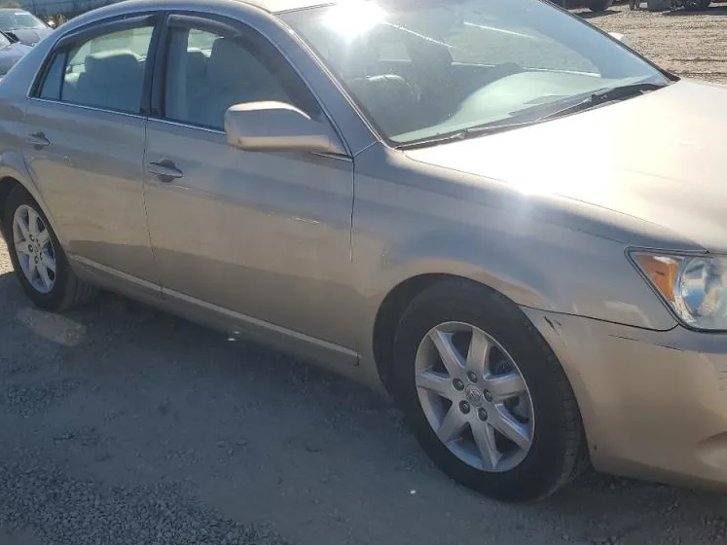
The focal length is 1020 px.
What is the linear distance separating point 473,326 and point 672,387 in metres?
0.67

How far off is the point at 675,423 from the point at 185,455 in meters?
2.02

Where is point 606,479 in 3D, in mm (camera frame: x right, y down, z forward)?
(848, 720, 3539)

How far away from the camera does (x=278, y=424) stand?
13.9ft

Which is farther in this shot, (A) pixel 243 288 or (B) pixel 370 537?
(A) pixel 243 288

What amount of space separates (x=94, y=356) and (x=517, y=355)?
2.73 m

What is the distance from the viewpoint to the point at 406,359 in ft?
11.5

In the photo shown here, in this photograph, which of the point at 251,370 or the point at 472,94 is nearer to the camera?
the point at 472,94

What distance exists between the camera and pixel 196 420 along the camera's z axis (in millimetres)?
4361

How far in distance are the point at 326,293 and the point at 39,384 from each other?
1.87m

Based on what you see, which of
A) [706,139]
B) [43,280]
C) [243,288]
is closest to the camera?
[706,139]

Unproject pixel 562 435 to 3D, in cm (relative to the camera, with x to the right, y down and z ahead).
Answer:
(61, 50, 311)

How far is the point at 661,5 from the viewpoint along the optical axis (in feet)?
71.5

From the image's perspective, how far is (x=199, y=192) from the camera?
4199 millimetres

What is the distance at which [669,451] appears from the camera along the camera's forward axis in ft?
9.67

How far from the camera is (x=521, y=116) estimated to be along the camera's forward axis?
12.5 ft

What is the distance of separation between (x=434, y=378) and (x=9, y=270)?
422 cm

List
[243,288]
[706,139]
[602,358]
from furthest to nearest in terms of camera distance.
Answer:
[243,288] → [706,139] → [602,358]

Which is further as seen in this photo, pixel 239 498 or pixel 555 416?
pixel 239 498

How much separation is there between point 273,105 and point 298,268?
61 centimetres

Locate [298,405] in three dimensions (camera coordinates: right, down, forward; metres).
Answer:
(-0.28, 0.56, 4.38)

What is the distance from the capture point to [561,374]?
3072 millimetres

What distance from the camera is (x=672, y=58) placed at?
13.7 metres
